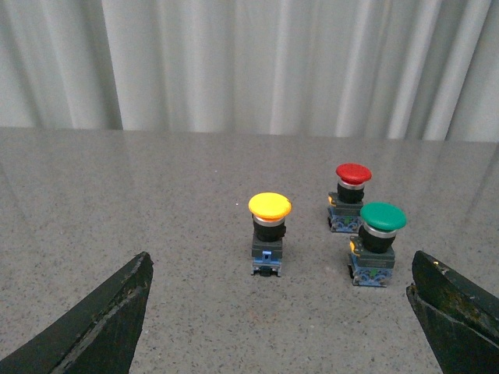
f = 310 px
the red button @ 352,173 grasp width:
4 centimeters
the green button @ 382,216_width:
4 centimeters
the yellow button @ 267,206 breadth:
4 centimeters
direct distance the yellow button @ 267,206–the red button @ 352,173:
12 centimeters
